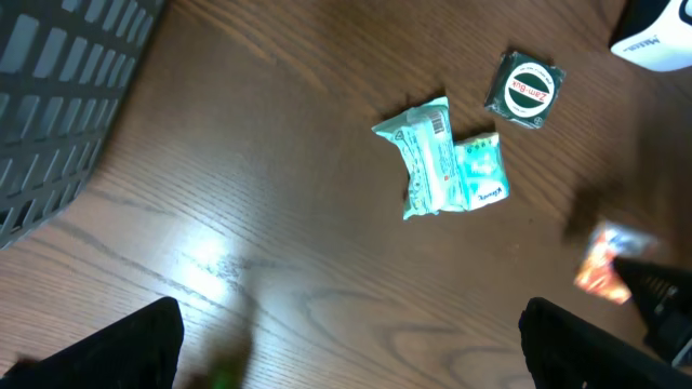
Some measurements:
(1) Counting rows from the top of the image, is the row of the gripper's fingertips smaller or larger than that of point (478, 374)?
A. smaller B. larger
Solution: A. smaller
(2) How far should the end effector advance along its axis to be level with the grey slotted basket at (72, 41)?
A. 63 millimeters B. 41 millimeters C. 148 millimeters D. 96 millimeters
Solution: C. 148 millimeters
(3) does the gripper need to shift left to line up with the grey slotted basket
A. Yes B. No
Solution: A. Yes
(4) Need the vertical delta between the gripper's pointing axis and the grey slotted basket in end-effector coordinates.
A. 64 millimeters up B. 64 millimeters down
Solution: A. 64 millimeters up
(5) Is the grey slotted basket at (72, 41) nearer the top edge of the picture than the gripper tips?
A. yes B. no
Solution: A. yes
